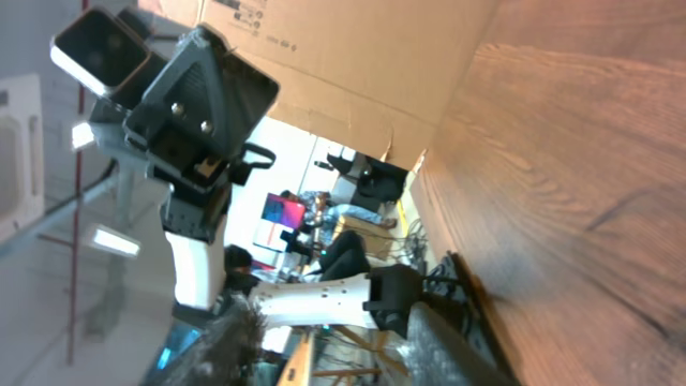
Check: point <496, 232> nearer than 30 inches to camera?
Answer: Yes.
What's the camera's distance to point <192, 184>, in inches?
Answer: Around 9.7 inches.
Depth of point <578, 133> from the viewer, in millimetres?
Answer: Around 440 millimetres.
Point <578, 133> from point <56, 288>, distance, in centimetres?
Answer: Around 459.9 centimetres.
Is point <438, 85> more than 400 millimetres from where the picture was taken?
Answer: Yes.
